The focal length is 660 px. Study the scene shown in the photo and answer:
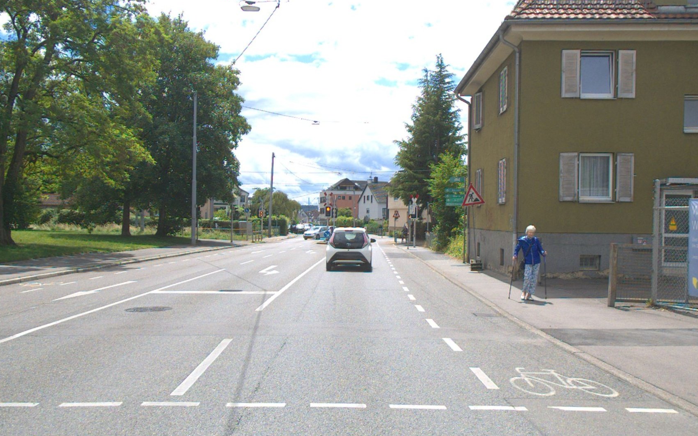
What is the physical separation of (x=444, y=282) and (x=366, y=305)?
641 centimetres

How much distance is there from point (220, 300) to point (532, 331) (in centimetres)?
649

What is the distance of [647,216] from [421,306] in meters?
9.03

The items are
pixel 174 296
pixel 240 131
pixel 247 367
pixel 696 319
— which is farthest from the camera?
pixel 240 131

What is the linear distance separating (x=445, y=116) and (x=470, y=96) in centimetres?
4097

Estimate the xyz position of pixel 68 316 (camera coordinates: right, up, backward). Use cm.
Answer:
(-484, -161, -1137)

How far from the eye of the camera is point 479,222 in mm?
25684

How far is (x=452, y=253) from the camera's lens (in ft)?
114

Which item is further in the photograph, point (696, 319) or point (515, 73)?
point (515, 73)

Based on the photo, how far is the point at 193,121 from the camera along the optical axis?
156ft

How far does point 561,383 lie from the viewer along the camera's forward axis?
265 inches

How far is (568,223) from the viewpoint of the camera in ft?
61.5

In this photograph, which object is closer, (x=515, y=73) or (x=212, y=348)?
(x=212, y=348)

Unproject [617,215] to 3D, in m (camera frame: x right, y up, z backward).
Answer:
(7.50, 0.06, -18.67)

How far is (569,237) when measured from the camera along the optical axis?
18731 millimetres

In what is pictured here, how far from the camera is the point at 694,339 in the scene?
31.0ft

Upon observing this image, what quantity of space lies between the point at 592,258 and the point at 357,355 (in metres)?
12.9

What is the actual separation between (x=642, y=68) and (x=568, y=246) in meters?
5.15

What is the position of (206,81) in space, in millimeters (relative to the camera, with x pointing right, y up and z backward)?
(-10405, 9484, -48518)

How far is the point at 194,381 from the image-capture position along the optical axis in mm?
6508

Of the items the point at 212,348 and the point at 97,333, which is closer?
the point at 212,348

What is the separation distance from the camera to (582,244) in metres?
18.7

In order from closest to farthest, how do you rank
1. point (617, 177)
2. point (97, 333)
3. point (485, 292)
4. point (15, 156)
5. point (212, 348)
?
1. point (212, 348)
2. point (97, 333)
3. point (485, 292)
4. point (617, 177)
5. point (15, 156)
